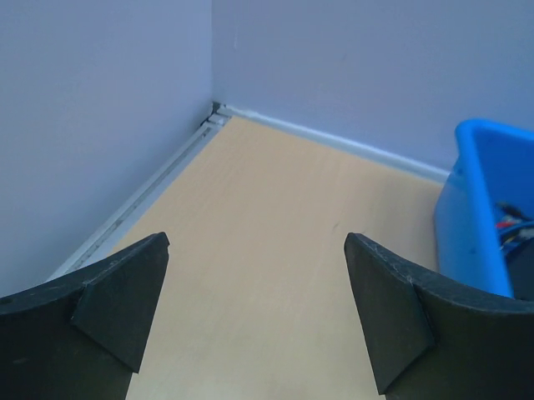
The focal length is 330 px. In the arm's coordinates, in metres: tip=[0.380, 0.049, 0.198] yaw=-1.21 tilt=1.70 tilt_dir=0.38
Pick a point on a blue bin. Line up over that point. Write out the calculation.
Blue bin: at (476, 200)
Where the gripper would land: (232, 380)
Error right in the picture ≈ 0.201 m
Error up in the picture ≈ 0.116 m
Picture right, in the arm's axes = (cos(yaw), sin(yaw)) = (cos(-1.21), sin(-1.21)) = (0.353, -0.936)
Picture up, in the arm's axes = (-sin(yaw), cos(yaw)) = (0.936, 0.353)
Move = error right × picture right + error up × picture up = 0.201 × (0.353, -0.936) + 0.116 × (0.936, 0.353) = (0.180, -0.147) m
New position = tip + move = (0.380, 0.049) + (0.180, -0.147) = (0.560, -0.098) m
Distance to move = √(0.180² + (-0.147)²) = 0.232 m
Lined up already (within 0.02 m)? 0.232 ≥ 0.02, so no
